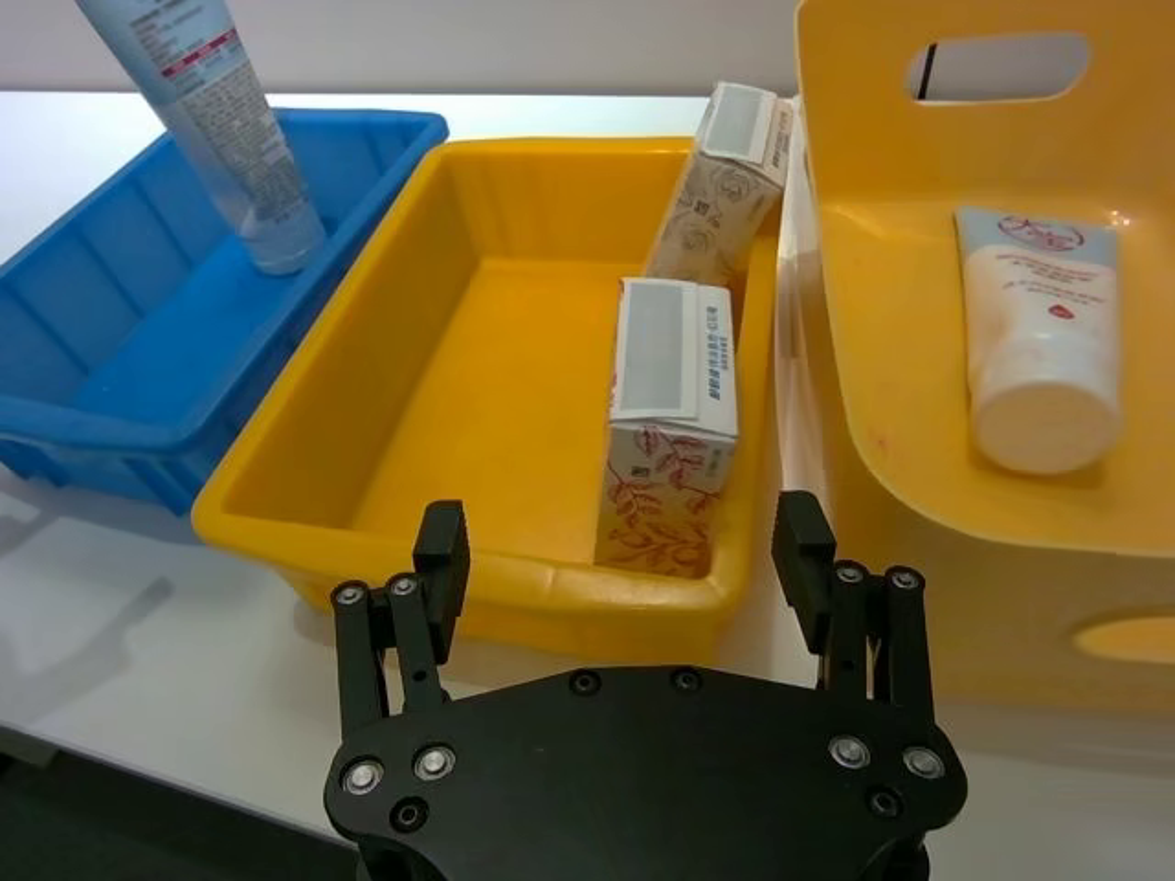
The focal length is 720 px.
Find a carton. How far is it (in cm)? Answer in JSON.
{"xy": [674, 408], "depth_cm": 18.4}
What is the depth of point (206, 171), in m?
0.346
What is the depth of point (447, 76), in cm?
52.8
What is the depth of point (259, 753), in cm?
24.9
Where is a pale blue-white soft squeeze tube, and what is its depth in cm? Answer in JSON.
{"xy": [180, 50], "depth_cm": 31.4}
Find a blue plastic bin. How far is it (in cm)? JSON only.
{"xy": [144, 334], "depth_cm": 39.5}
